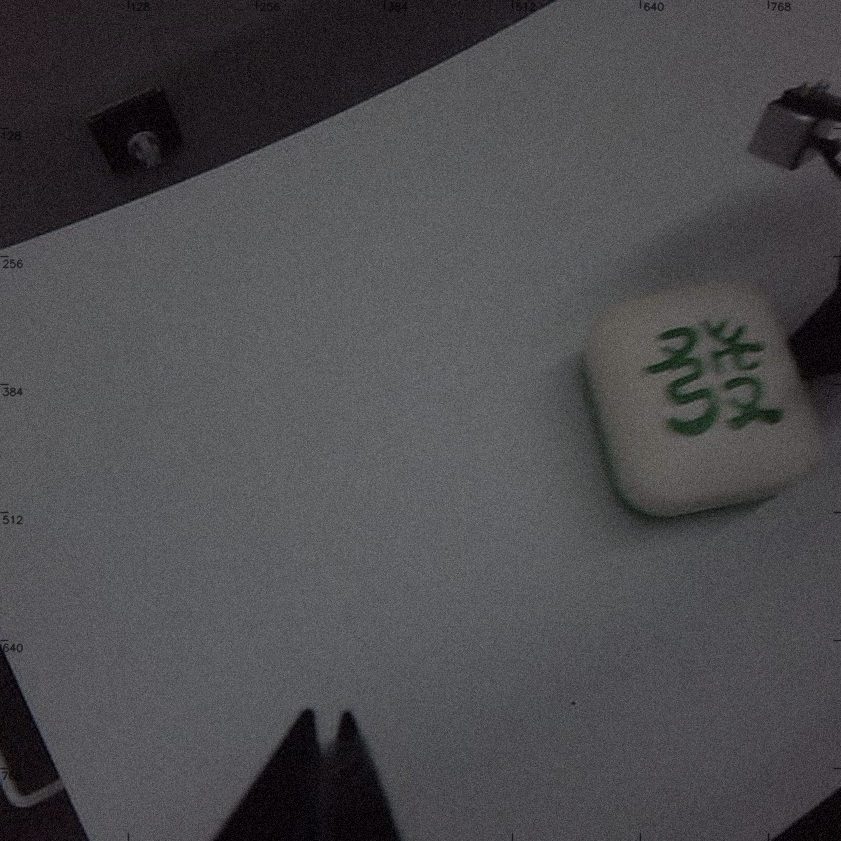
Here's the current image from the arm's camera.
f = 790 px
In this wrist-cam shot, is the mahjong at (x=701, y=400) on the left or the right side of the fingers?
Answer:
right
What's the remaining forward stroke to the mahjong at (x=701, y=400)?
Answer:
~25.3 cm
